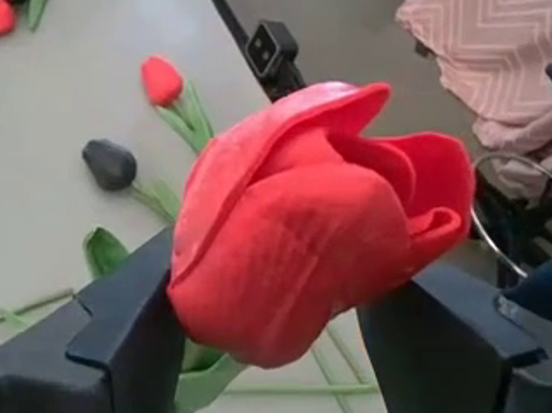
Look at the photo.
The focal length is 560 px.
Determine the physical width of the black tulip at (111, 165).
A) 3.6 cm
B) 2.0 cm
A

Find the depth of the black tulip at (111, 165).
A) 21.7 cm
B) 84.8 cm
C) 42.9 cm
C

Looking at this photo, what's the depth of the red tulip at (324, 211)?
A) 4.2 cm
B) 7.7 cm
B

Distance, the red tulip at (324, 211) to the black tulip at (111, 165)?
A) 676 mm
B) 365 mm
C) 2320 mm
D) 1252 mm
B

